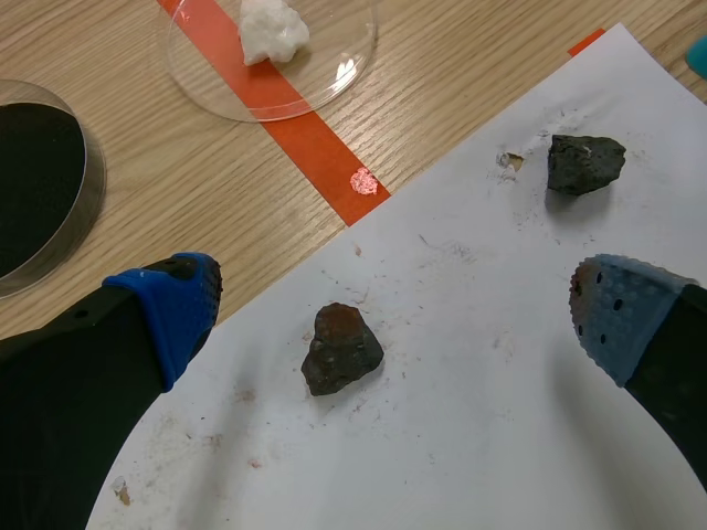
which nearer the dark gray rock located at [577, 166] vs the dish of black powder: the dark gray rock
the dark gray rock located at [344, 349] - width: 2.3cm
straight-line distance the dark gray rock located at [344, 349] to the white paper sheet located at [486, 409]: 5.0cm
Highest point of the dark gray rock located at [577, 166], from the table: 1.9cm
